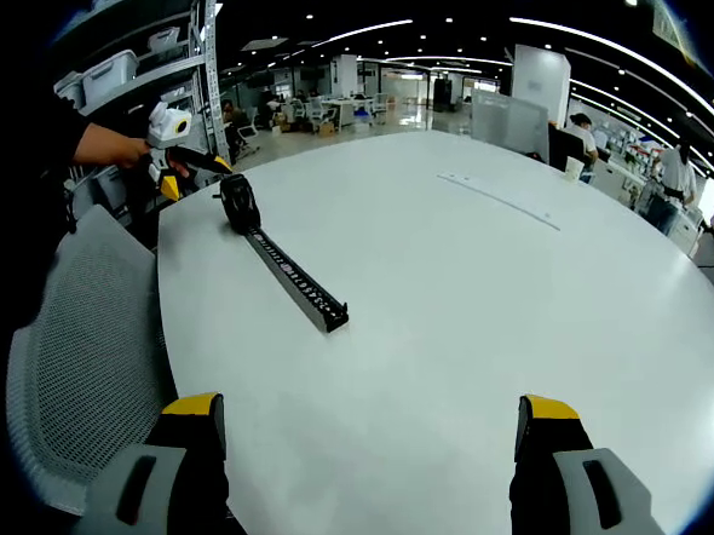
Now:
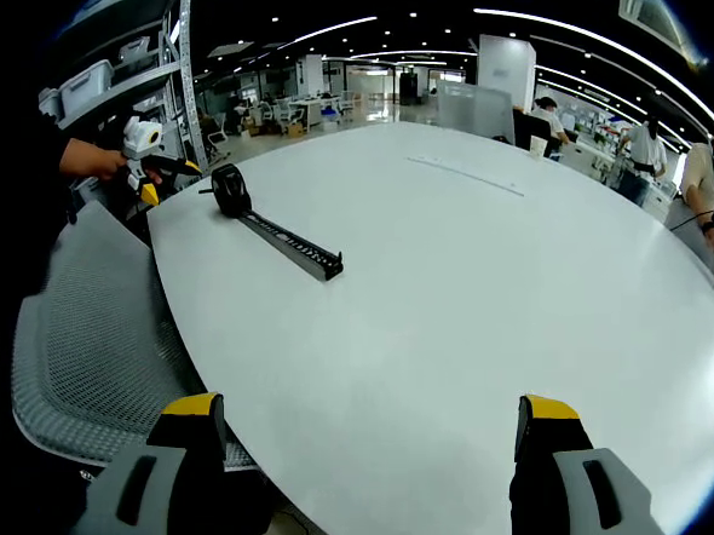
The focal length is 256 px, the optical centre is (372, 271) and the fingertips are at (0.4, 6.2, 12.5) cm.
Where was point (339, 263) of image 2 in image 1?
[343, 314]
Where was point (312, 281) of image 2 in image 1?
[313, 329]
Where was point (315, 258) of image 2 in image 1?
[318, 303]
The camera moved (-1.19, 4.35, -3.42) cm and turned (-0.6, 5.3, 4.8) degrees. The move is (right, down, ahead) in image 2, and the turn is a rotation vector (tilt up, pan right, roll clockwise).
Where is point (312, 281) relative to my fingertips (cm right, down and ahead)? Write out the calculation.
Same point in image 1: (313, 329)
Lens distortion: small
With the camera's turn undone = (313, 329) rotated by (0.6, -5.3, -4.8) degrees = (293, 333)
Shift in y = 333 − 281 = 52 px
Pixels from centre = 333 − 271 = 62 px
Depth = (focal length × move down − pixels from centre × move ahead) ÷ shift = (256 × 4.35 − 62 × (-3.42)) ÷ 52 = (1113.6 − (-212.04)) ÷ 52 = 1325.64 ÷ 52 = 25.5 cm
Right of the camera = (x − centre x) × depth ÷ focal length = (312 − 372) × 25.5 ÷ 256 = -6.0 cm
Down from the camera = (y − centre y) × depth ÷ focal length = (281 − 271) × 25.5 ÷ 256 = 1.0 cm
From the fingertips = (right, down, depth) − fingertips = (-6.0, 1.0, 25.5) − (0.4, 6.2, 12.5) = (-6.4, -5.2, 13.0) cm
Between the fingers? no
